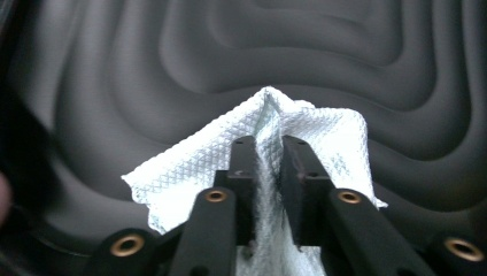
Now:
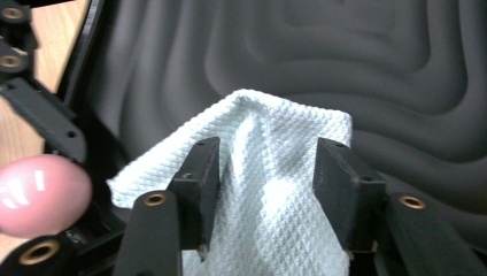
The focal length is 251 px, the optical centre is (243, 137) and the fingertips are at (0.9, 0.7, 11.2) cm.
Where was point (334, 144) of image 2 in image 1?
[297, 141]
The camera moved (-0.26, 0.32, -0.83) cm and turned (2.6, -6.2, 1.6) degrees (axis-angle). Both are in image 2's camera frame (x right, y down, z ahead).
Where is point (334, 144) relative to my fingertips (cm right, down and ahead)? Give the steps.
Same point in image 1: (297, 141)
Lens distortion: small
Corrected for the turn = (297, 141) rotated by (-2.6, 6.2, -1.6) degrees = (327, 151)
Parallax in x = 327 - 334 = -7 px, too small to triangulate
Depth by eye ≈ 9.5 cm
Right of the camera = (x - centre x) · depth / focal length = (334 - 243) · 9.5 / 251 = 3.4 cm
Down from the camera = (y - centre y) · depth / focal length = (144 - 137) · 9.5 / 251 = 0.3 cm
Offset = (right, down, depth) - fingertips = (3.4, 0.3, 9.5) - (0.9, 0.7, 11.2) = (2.5, -0.4, -1.7) cm
Is that point where the fingertips would close? maybe
